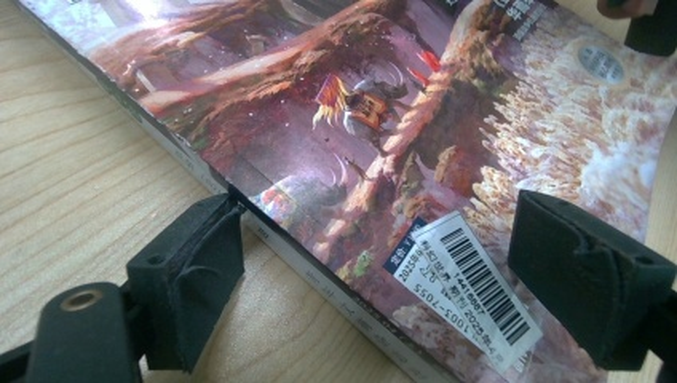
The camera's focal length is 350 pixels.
Query: Guess the length of the barcode label located at (470, 288).
Result: 3.8 centimeters
Query: For this image, determine the depth of the barcode label located at (470, 288).
Result: 8.7 centimeters
Query: How far apart, point to point, are the barcode label located at (470, 288) and the magazine located at (360, 120)?
Result: 5.4 centimeters
